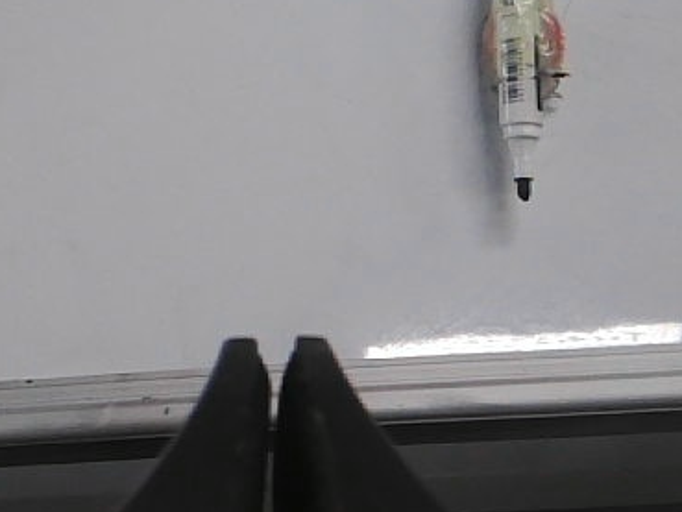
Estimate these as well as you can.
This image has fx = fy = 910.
**From the camera, how far is the marker at <520, 17>?**
I'd estimate 32.0 centimeters.

**please estimate depth for point <122, 291>**
It's roughly 32.3 centimeters from the lens.

**Determine the distance from point <122, 291> to the marker at <520, 17>.**
It's about 17.1 centimeters.

